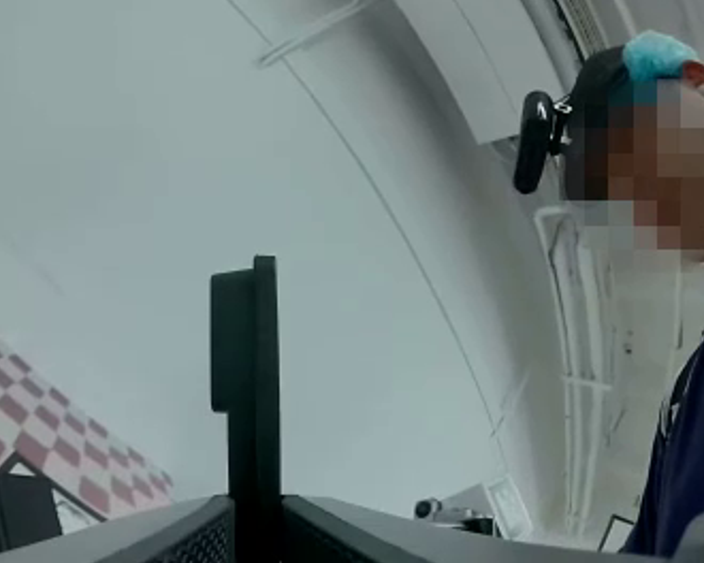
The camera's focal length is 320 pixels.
Prompt: What distance separates the handset at column 252, row 384 from the camera? Use cm.
Response: It's about 9.9 cm away.

Prompt: What distance separates the spot at pixel column 13, row 361 from the camera? Use cm.
Response: It's about 48.6 cm away.

Prompt: What distance separates the spot at pixel column 107, row 282 from the camera? Use cm.
Response: It's about 72.0 cm away.

Prompt: What distance separates the spot at pixel column 372, row 150 from the camera? Use cm.
Response: It's about 144.6 cm away.

Prompt: What distance separates the spot at pixel column 468, row 346 from the camera? Use cm.
Response: It's about 184.3 cm away.

